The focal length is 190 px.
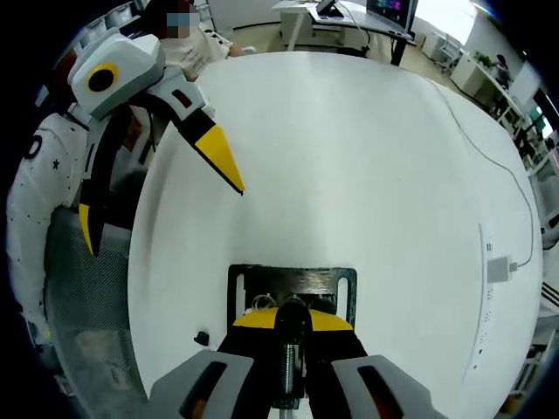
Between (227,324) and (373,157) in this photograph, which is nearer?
(227,324)

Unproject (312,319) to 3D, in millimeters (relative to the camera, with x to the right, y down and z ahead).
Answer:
(13, 53, 92)

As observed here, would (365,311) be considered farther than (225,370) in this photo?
Yes

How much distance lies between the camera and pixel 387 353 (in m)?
0.158

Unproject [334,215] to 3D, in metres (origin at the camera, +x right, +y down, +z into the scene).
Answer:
(0.053, -0.008, 0.205)

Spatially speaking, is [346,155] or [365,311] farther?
[346,155]

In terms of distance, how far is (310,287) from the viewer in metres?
0.146

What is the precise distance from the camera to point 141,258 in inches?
7.98

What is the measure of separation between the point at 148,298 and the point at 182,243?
102 millimetres

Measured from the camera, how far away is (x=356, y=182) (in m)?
0.215

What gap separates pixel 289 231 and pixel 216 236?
0.086 m

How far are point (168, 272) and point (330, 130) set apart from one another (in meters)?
0.294

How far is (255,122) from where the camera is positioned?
24.8cm

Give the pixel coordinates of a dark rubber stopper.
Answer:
[292,314]

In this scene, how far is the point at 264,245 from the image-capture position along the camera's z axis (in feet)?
0.658

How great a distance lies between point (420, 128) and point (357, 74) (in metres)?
0.177

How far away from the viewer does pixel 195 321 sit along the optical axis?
0.180m

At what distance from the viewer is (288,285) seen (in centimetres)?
14.7
